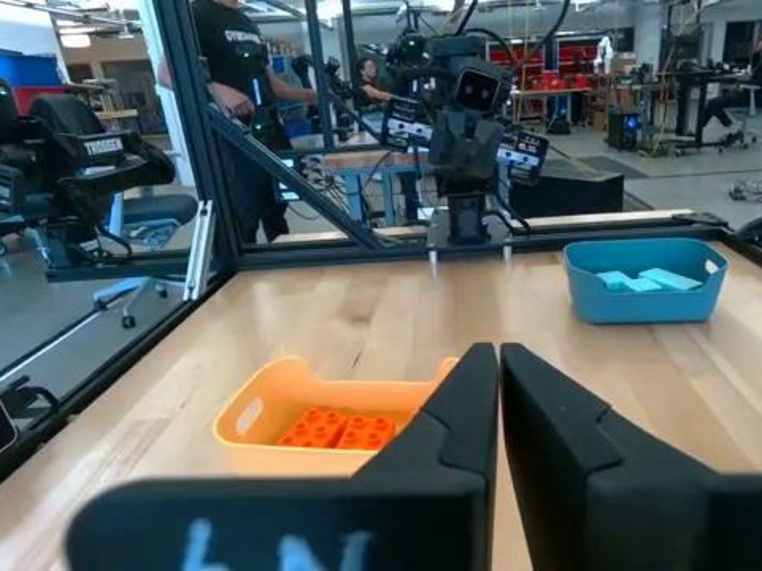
Starting from the middle of the photo, should the arm slide right or left to avoid the blue tray seen at (678, 254)?
left
Of the two sideways gaps around the blue tray seen at (678, 254), is the gap to the left border the smaller one?
no
